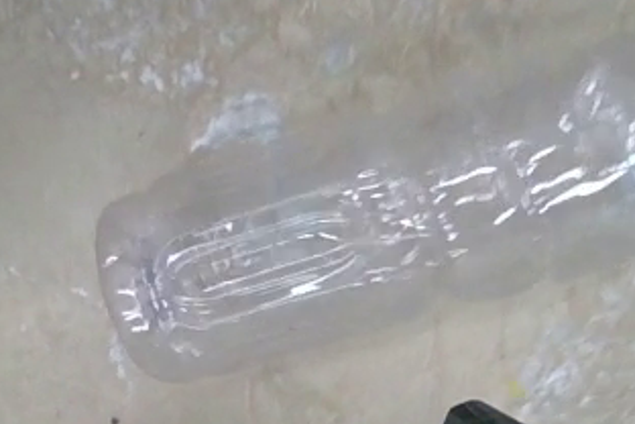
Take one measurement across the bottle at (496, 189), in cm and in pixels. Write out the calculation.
Real size ≈ 6.6 cm
Opposite edges: (470, 93), (524, 288)
Size in the image = √((524 - 470)² + (288 - 93)²) = 202 px
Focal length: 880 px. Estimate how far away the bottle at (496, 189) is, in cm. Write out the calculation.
Distance = focal length × real size / size in the image = 880 × 6.6 / 202 = 28.8 cm
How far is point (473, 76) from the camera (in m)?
0.275
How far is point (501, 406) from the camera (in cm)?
30.6
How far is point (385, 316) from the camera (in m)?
0.307
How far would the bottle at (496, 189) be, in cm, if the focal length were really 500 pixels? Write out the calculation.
Distance = focal length × real size / size in the image = 500 × 6.6 / 202 = 16.3 cm
